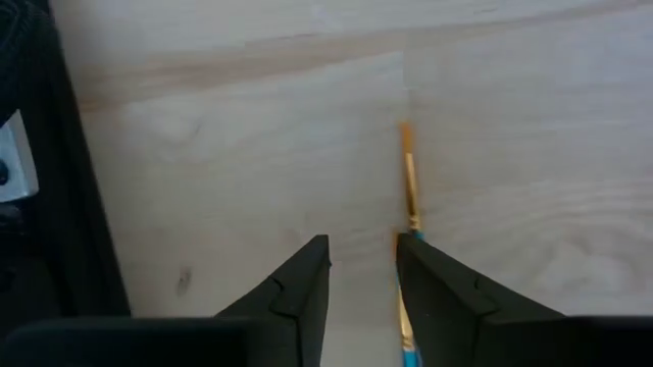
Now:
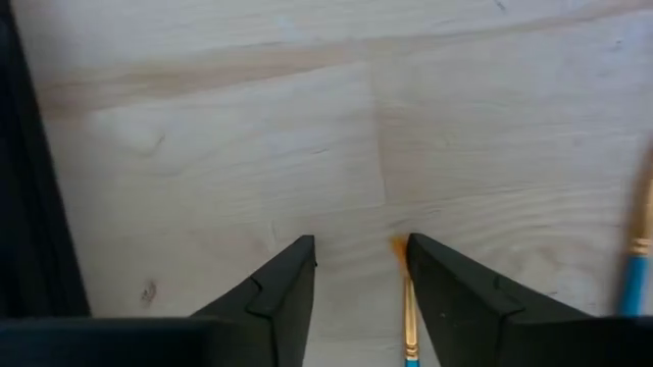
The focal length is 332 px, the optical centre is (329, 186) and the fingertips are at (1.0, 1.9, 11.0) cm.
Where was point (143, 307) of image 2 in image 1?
[179, 295]
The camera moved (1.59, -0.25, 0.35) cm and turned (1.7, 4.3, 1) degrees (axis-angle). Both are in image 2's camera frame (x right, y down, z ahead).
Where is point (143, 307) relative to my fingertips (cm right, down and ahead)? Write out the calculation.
Match in image 1: (179, 295)
Lens distortion: small
Corrected for the turn = (179, 295) rotated by (-1.7, -4.3, -1) degrees = (148, 313)
Disparity in y = 313 - 307 = 6 px, too small to triangulate
Depth ~ 12.4 cm
Right of the camera = (x - centre x) * depth / focal length = (143 - 329) * 12.4 / 332 = -6.9 cm
Down from the camera = (y - centre y) * depth / focal length = (307 - 186) * 12.4 / 332 = 4.5 cm
Offset = (right, down, depth) - fingertips = (-6.9, 4.5, 12.4) - (1.0, 1.9, 11.0) = (-7.9, 2.6, 1.4) cm
If I closed now, would that point be between the fingertips? no
